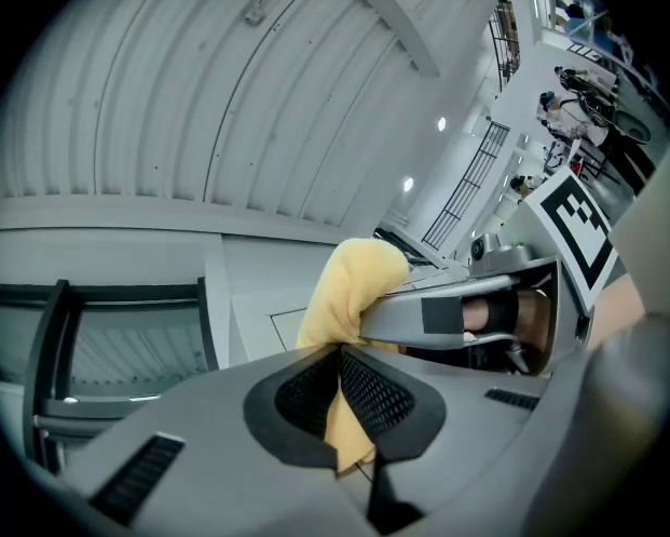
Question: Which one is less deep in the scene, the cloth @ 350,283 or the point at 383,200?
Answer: cloth @ 350,283

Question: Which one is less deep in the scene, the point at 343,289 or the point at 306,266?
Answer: point at 343,289

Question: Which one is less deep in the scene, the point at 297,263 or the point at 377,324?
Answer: point at 377,324

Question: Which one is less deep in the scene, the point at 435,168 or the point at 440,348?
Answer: point at 440,348

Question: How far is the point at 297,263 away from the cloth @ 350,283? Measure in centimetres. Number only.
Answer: 103.7

